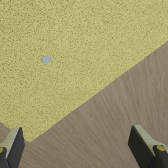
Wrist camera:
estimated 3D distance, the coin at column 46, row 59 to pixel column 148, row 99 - 216.3 centimetres
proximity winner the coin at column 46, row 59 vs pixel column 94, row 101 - the coin at column 46, row 59
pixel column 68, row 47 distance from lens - 35.5 centimetres
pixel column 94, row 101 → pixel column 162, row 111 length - 154.6 centimetres
